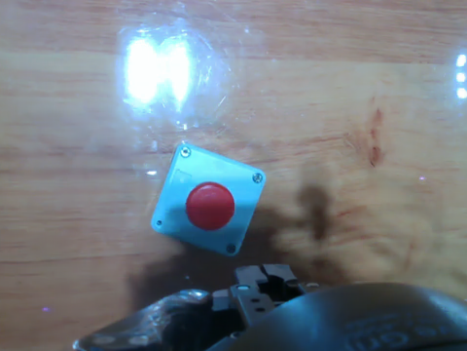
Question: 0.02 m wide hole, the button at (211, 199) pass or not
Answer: no

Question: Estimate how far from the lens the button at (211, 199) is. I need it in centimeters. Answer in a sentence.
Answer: The button at (211, 199) appears at a camera distance of 31.1 cm.

